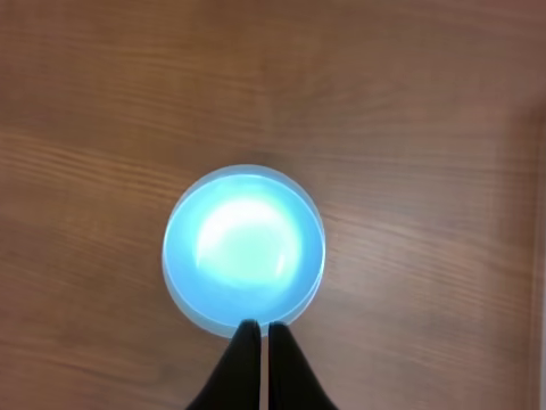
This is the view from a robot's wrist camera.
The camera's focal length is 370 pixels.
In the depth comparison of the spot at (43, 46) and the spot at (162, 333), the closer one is the spot at (162, 333).
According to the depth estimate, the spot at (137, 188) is 332mm from the camera.
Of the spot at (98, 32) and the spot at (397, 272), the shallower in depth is the spot at (397, 272).
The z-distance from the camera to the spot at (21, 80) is 357mm.
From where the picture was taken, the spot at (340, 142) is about 336mm away.
